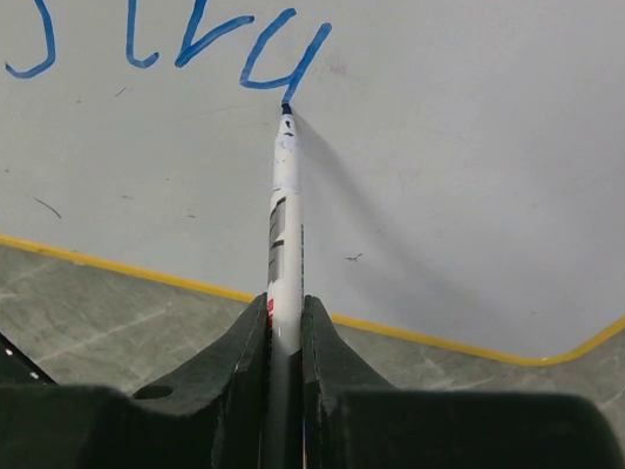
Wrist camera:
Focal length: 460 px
Q1. Does the white marker at [285, 212] appear deeper in the image than the whiteboard at [482, 147]? Return JSON.
A1. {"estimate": false}

Q2. Does the spot at pixel [135, 267] appear deeper in the image than the spot at pixel [339, 96]? Return JSON.
A2. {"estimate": true}

Q3. Does the spot at pixel [409, 128] appear deeper in the image than the spot at pixel [202, 262]? Return JSON.
A3. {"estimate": false}

Q4. Does the spot at pixel [191, 114] appear deeper in the image than the spot at pixel [542, 256]? Return JSON.
A4. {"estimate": false}

Q5. Say the depth of the spot at pixel [165, 312]. [centimetres] Return JSON.
A5. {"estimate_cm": 26.7}

